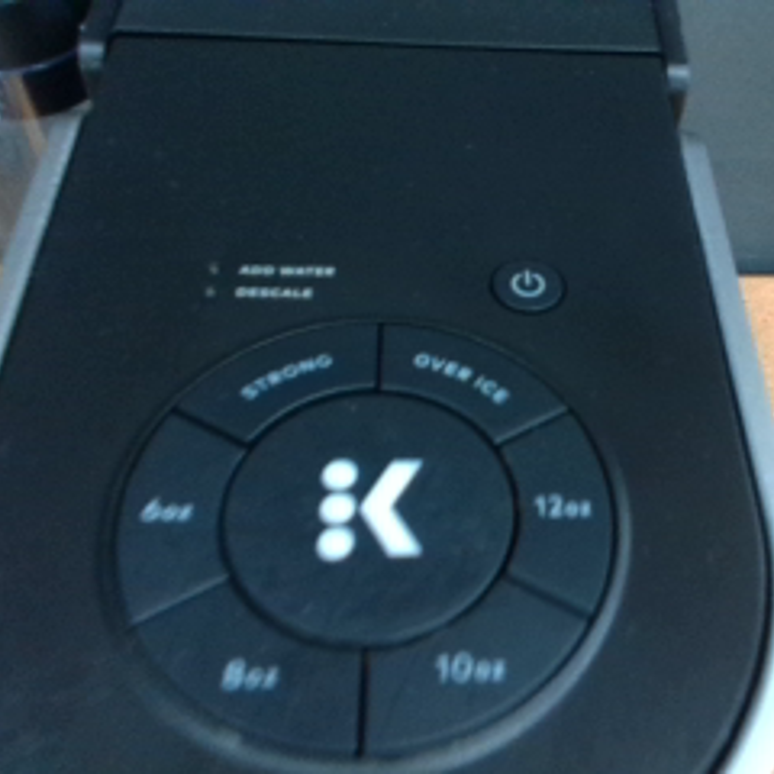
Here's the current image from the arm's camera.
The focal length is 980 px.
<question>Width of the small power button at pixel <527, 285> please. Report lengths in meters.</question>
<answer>0.011 m</answer>
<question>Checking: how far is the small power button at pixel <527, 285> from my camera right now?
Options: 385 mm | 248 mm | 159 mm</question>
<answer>159 mm</answer>
